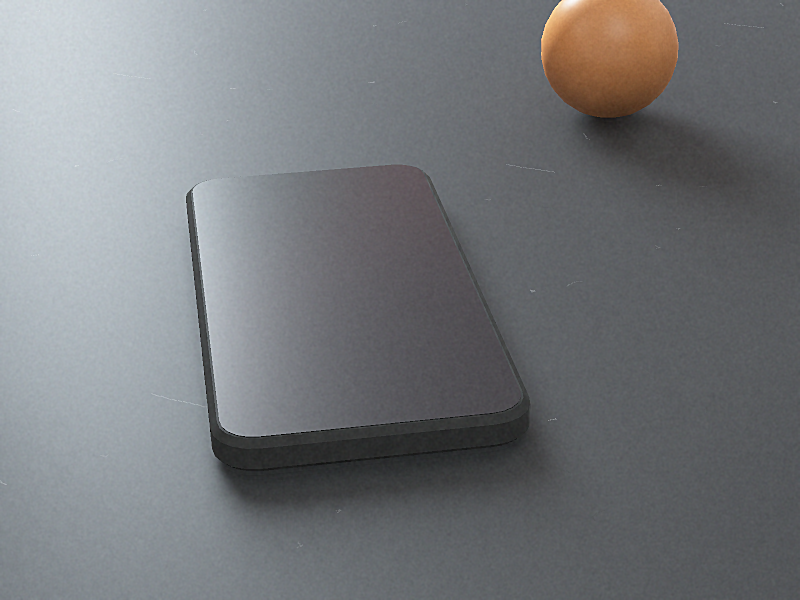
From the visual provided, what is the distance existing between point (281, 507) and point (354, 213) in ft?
0.413

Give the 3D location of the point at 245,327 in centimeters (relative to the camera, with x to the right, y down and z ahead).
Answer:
(-3.6, 0.6, 37.9)

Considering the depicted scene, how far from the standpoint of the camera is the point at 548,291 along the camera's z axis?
41.1 cm

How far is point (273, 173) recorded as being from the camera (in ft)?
1.582

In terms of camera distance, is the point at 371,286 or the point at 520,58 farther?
the point at 520,58

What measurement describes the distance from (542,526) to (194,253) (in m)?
0.138

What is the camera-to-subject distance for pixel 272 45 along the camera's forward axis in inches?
23.15

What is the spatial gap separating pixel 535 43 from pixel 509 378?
25.4cm

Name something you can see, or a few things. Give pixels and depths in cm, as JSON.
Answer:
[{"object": "ball", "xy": [609, 54], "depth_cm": 49.0}]

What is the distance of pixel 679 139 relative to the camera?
0.500 meters

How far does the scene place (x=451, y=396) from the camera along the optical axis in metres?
0.350

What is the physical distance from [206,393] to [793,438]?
0.127 m

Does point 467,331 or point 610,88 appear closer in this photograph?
point 467,331

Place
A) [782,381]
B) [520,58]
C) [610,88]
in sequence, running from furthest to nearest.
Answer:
[520,58], [610,88], [782,381]

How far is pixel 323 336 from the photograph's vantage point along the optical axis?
37.5 cm

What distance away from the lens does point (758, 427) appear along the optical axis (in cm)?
35.2

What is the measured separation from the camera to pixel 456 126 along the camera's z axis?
0.513 metres

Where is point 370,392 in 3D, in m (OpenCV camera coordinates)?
(-0.006, 0.020, 0.352)
